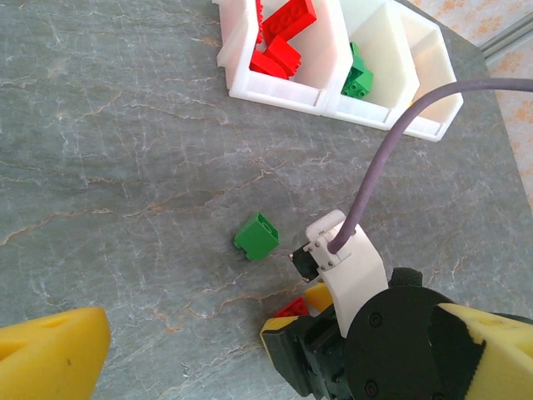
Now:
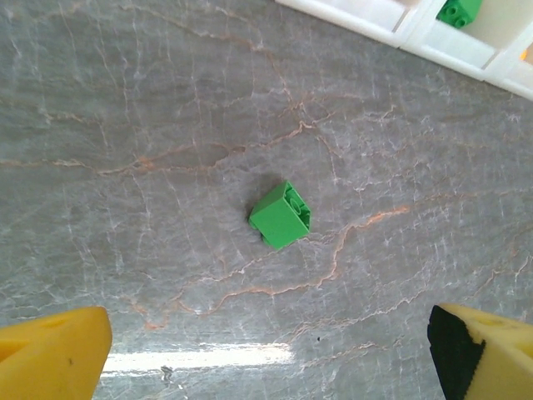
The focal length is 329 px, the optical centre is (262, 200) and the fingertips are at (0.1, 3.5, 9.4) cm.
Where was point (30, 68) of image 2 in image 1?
[73, 150]
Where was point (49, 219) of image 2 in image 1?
[90, 252]
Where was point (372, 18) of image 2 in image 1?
[297, 99]
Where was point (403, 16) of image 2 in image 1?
[318, 95]
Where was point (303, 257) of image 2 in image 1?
[279, 268]
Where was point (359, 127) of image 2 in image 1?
[305, 170]
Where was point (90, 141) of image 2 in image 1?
[115, 195]
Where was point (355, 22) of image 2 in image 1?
[286, 102]
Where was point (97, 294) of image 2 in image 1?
[128, 306]
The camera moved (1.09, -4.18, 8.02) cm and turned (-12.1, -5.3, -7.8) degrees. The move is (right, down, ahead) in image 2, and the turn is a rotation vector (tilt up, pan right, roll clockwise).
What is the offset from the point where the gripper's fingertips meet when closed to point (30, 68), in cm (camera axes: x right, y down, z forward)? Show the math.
Same point in image 1: (73, 150)
Lens distortion: small
With the camera's turn undone = (73, 150) rotated by (12.1, 5.3, 7.8) degrees = (114, 56)
Disparity in x = 114 - 30 = 84 px
Pixels from centre = 114 - 262 = -148 px
Depth = (focal length * move right - pixels from centre * move ahead) / disparity = (329 * 1.09 - (-148) * 8.02) / 84 = (358.61 - (-1186.96)) / 84 = 1545.57 / 84 = 18.4 cm
Right of the camera ≈ -13.1 cm
Down from the camera ≈ -7.5 cm
Offset = (right, down, depth) - fingertips = (-13.1, -7.5, 18.4) - (0.1, 3.5, 9.4) = (-13.2, -11.0, 9.0) cm
If I closed now, would that point be between the fingertips? no
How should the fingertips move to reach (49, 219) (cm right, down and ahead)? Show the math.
Same point in image 1: (90, 252)
Lens distortion: small
With the camera's turn undone = (90, 252) rotated by (12.1, 5.3, 7.8) degrees = (127, 161)
Disparity in x = 127 - 49 = 78 px
Pixels from centre = 127 - 262 = -135 px
Depth = (focal length * move right - pixels from centre * move ahead) / disparity = (329 * 1.09 - (-135) * 8.02) / 78 = (358.61 - (-1082.7)) / 78 = 1441.31 / 78 = 18.5 cm
Right of the camera = (x - centre x) * depth / focal length = (49 - 262) * 18.5 / 329 = -12.0 cm
Down from the camera = (y - centre y) * depth / focal length = (219 - 200) * 18.5 / 329 = 1.1 cm
Offset = (right, down, depth) - fingertips = (-12.0, 1.1, 18.5) - (0.1, 3.5, 9.4) = (-12.1, -2.4, 9.1) cm
If I closed now, would that point be between the fingertips? no
